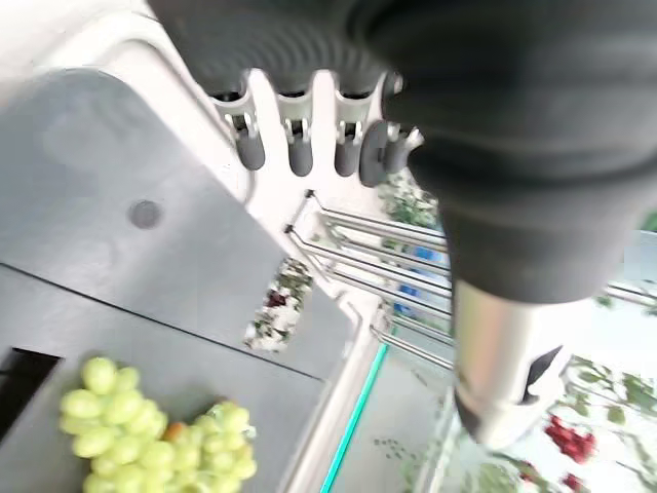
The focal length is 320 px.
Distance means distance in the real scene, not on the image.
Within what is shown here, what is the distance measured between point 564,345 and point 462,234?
38mm

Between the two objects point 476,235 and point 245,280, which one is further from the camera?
point 245,280

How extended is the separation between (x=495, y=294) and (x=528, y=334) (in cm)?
1.3

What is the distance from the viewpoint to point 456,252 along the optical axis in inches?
2.81

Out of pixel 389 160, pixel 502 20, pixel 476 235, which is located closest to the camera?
pixel 502 20

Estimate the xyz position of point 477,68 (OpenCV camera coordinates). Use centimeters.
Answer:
(2.0, -2.8, 4.6)

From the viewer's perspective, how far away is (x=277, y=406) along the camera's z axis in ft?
1.85

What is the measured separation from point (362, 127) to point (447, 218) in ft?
0.33

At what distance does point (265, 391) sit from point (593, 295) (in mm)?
521

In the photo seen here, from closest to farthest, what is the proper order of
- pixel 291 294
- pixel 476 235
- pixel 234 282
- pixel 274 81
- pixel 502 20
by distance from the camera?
pixel 502 20, pixel 476 235, pixel 274 81, pixel 234 282, pixel 291 294

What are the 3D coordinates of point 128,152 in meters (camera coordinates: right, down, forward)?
(-0.163, -0.089, 0.255)

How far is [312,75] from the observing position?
0.08m

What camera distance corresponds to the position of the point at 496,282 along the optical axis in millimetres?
67

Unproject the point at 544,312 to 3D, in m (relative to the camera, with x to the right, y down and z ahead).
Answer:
(0.044, 0.010, 0.067)

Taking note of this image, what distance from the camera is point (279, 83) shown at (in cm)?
9.0

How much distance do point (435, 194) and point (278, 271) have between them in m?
0.41

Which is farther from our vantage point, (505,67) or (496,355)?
(496,355)

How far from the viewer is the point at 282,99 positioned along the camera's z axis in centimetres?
12.9

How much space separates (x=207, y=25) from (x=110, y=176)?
23.1 centimetres

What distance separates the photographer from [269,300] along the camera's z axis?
1.521 feet

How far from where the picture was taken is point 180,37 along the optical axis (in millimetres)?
74

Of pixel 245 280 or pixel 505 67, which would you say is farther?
pixel 245 280

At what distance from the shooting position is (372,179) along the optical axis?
234mm
